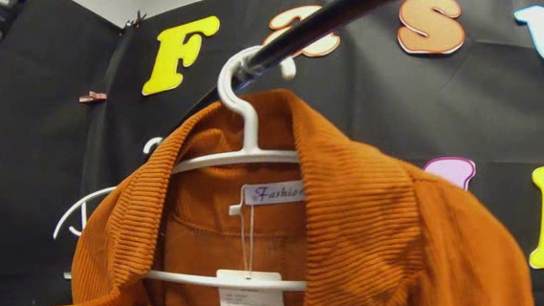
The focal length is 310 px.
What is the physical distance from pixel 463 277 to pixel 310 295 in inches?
3.94

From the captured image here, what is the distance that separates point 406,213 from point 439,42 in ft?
2.49

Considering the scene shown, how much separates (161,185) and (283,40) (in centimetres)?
12.9

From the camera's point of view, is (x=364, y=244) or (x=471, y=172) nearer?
(x=364, y=244)

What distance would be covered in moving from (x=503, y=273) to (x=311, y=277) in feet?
0.42

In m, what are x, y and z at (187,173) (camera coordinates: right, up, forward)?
(-0.064, -0.016, 0.225)

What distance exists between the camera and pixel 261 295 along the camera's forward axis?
19.4 cm

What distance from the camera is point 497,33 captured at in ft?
2.12

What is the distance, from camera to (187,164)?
22.0 cm

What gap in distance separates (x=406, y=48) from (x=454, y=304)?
30.28 inches

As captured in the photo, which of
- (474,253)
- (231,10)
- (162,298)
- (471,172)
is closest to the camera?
(474,253)

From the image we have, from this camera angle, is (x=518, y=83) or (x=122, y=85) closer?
(x=518, y=83)

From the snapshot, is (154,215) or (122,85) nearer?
(154,215)

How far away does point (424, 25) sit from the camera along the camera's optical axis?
73.1cm

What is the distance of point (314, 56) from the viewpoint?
81.5 centimetres

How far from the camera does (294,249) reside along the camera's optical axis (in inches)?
7.69

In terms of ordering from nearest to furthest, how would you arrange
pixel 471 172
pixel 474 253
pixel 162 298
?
pixel 474 253 < pixel 162 298 < pixel 471 172

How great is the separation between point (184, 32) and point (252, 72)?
3.247ft

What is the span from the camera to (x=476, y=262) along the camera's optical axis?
14.9cm

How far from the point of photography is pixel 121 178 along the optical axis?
1.00 m

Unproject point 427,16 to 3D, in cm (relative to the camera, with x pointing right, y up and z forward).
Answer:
(41.7, 47.5, 73.6)

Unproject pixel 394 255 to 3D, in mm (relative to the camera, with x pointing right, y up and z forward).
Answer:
(71, -70, 162)

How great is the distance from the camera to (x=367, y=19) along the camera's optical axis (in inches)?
31.41
